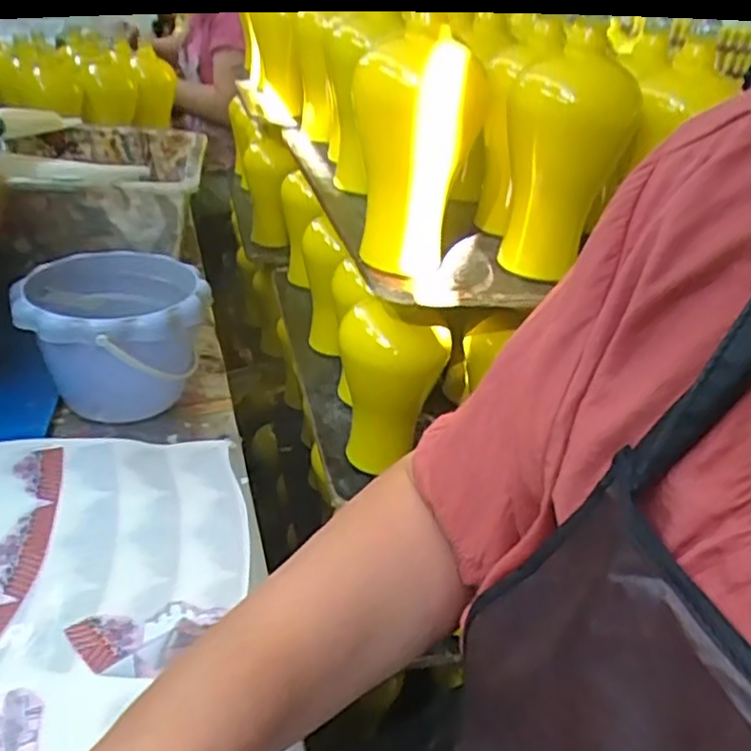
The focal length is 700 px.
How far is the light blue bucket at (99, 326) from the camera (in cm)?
62.8
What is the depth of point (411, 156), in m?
0.52
